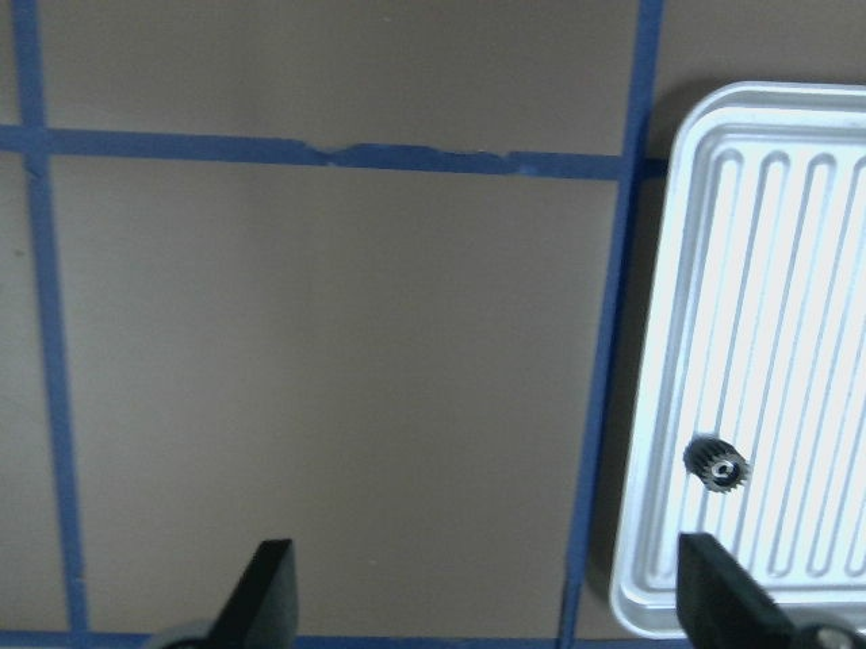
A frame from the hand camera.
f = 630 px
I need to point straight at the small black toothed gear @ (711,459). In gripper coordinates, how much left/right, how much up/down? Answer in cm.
11.8 cm to the right and 2.1 cm down

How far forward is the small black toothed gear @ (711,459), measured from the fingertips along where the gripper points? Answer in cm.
13.6 cm

